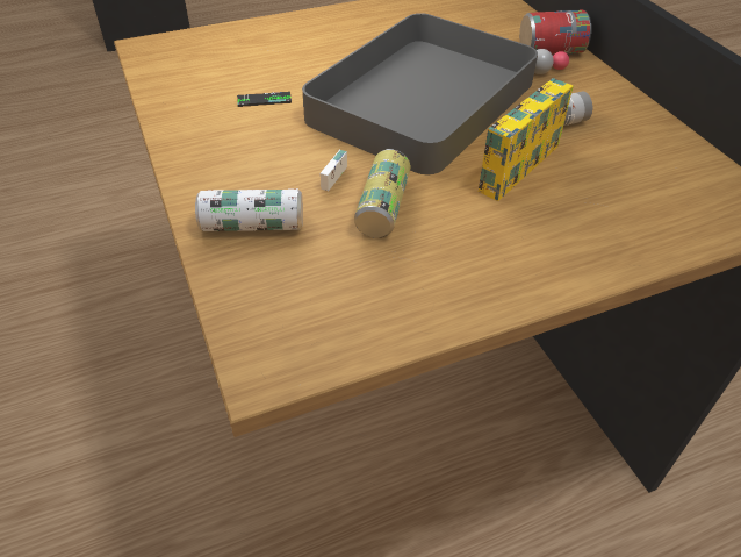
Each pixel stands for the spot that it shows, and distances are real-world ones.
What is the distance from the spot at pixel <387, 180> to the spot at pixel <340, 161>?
106 millimeters
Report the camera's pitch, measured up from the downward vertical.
44 degrees
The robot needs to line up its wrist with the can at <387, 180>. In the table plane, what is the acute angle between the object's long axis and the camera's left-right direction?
78 degrees
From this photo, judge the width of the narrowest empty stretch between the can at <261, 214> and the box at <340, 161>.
55 millimeters
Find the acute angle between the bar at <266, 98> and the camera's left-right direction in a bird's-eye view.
9 degrees
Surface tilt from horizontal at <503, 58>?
90 degrees
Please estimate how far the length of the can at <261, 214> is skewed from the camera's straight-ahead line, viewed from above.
87 degrees
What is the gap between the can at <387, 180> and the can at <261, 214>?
68 millimeters
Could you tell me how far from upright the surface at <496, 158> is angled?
0 degrees
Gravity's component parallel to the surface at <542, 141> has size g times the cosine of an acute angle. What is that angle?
0 degrees
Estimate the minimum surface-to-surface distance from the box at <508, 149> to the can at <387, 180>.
99 millimeters
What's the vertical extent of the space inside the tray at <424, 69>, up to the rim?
52 millimeters
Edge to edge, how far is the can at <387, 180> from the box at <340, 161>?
45 millimeters
